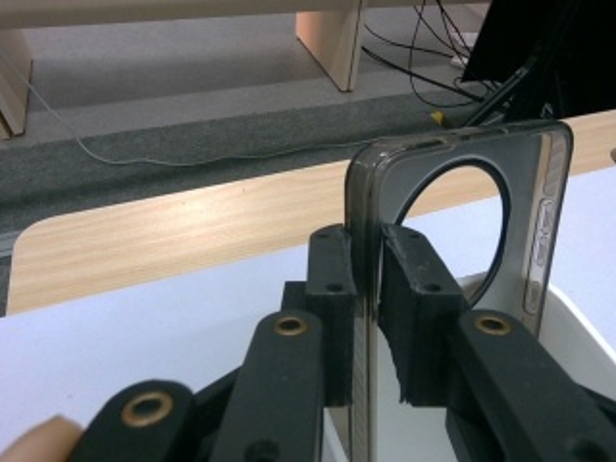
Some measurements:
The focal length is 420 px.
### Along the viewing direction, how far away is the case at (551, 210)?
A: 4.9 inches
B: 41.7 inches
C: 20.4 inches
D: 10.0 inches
A

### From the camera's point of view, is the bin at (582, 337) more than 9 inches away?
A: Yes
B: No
B

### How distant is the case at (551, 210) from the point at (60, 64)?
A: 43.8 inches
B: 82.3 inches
B

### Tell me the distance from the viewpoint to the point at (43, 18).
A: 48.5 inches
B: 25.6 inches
A

